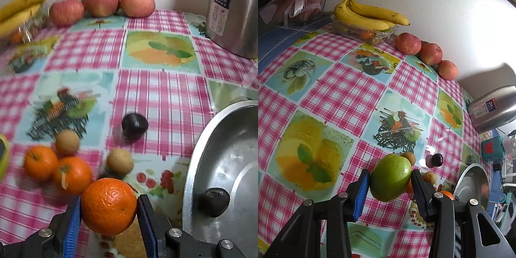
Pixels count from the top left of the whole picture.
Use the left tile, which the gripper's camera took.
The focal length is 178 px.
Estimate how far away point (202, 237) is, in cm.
13.1
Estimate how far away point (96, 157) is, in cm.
18.3
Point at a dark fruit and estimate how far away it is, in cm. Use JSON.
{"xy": [214, 202], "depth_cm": 13.0}
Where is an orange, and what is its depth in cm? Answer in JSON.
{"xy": [109, 206], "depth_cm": 10.4}
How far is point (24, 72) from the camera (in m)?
0.263
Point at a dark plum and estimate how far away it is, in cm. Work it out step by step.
Location: (135, 125)
Edge pixels: (123, 135), (143, 116)
Apparent size = √((143 - 123)² + (135 - 116)²) = 28 px
Physical size ≈ 2.8 cm
Depth = focal length · physical size / apparent size = 178 · 2.8 / 28 = 17.8 cm
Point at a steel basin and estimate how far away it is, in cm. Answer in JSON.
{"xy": [196, 158], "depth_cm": 13.4}
